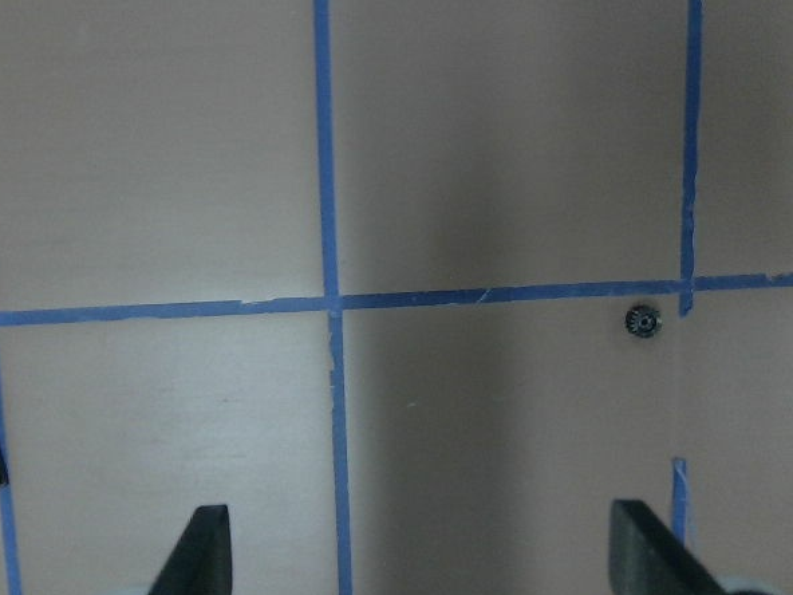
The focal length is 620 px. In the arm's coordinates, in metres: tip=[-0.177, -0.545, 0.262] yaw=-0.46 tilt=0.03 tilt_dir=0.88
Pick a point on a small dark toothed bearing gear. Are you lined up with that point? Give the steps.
Small dark toothed bearing gear: pixel (642, 319)
Spot straight below the gripper: (386, 343)
Gap right in the picture: about 0.177 m
Gap up in the picture: about 0.013 m
Picture right, in the arm's axes = (cos(yaw), sin(yaw)) = (cos(-0.46), sin(-0.46)) = (0.896, -0.444)
Picture up, in the arm's axes = (-sin(yaw), cos(yaw)) = (0.444, 0.896)
Move = gap right * picture right + gap up * picture up = 0.177 * (0.896, -0.444) + 0.013 * (0.444, 0.896) = (0.164, -0.067) m
Goal = tip + move = (-0.177, -0.545) + (0.164, -0.067) = (-0.013, -0.612) m
Length of the move = sqrt(0.164^2 + (-0.067)^2) = 0.177 m
Lined up (within 0.02 m)? 0.177 >= 0.02, so no
